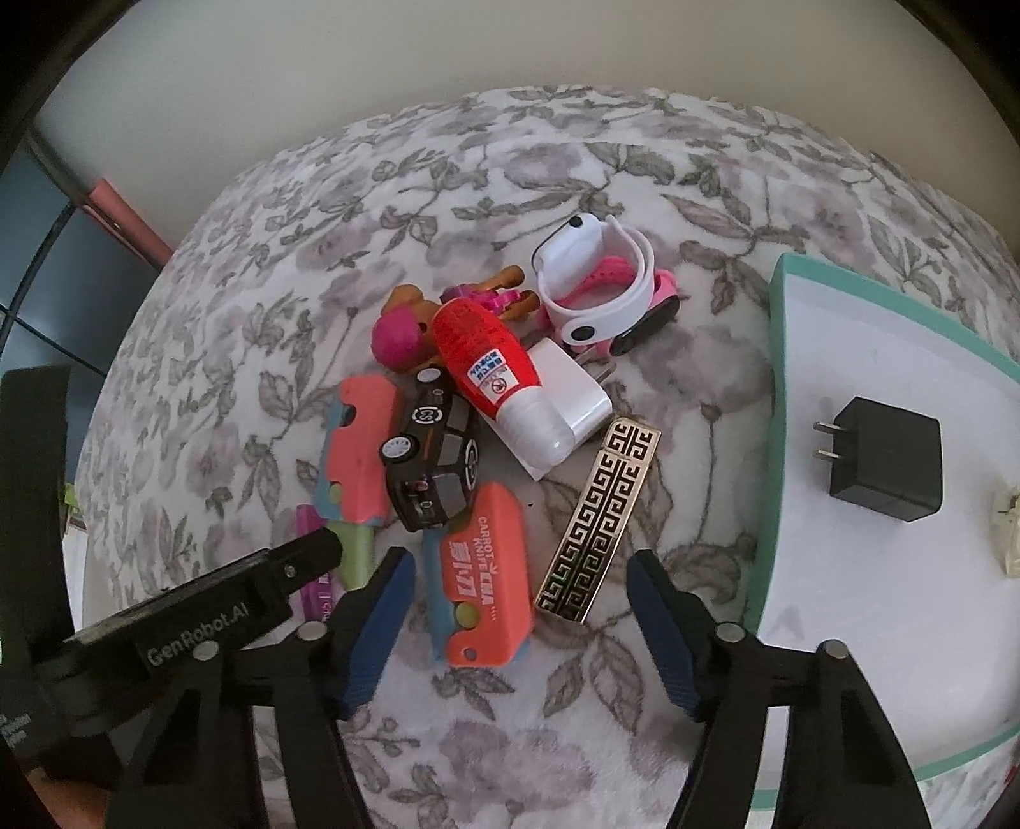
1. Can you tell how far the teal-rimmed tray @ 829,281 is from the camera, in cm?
13.3 cm
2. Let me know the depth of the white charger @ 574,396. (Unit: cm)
14.4 cm
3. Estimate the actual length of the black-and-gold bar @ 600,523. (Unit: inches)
3.1 in
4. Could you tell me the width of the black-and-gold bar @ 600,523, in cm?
2.0 cm
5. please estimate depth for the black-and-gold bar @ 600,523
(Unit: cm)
13.9 cm
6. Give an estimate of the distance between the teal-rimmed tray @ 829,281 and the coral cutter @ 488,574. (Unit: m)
0.207 m
